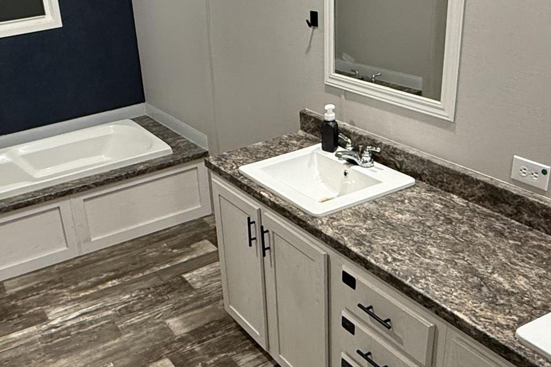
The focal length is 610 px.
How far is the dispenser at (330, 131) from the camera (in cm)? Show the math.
Opposite edges: (330, 103), (330, 152)
Real span: about 20.6 cm
Span in pixels = 152 - 103 = 49 px
Depth = focal length * real span / span in pixels = 610 * 20.6 / 49 = 256.4 cm
